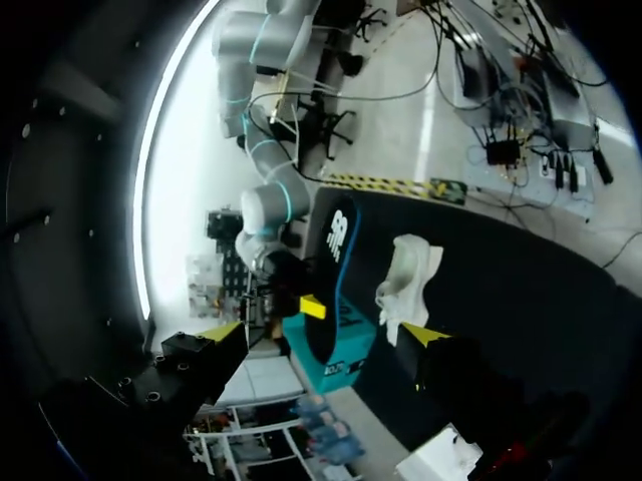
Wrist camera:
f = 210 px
Prompt: What is the distance between the camera and the insole at 331,256?
Response: The depth of the insole at 331,256 is 0.27 m.

Prompt: What is the distance between the camera and the spot at pixel 249,361?
Response: The depth of the spot at pixel 249,361 is 3.08 m.

Prompt: What is the distance between the camera and the spot at pixel 385,335?
Response: The depth of the spot at pixel 385,335 is 0.58 m.

Prompt: What is the distance between the camera and the spot at pixel 312,415?
Response: The depth of the spot at pixel 312,415 is 2.02 m.

Prompt: What is the distance between the camera and the spot at pixel 192,321?
Response: The depth of the spot at pixel 192,321 is 3.19 m.

Prompt: What is the distance between the camera and the spot at pixel 211,243?
Response: The depth of the spot at pixel 211,243 is 2.97 m.

Prompt: Can you tell if the spot at pixel 324,147 is more than 1.7 m away from the camera?
Response: Yes

Prompt: Range to the spot at pixel 336,232?
Response: The picture puts the spot at pixel 336,232 at a depth of 0.27 m.

